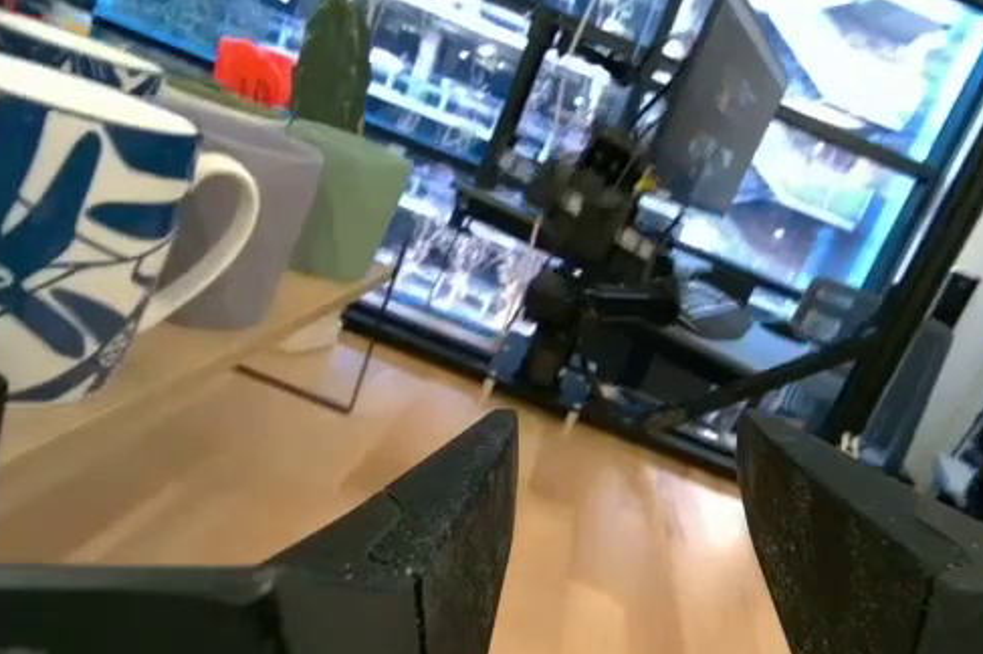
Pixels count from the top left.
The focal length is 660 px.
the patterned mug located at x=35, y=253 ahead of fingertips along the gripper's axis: 3.8 in.
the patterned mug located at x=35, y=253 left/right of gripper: Left.
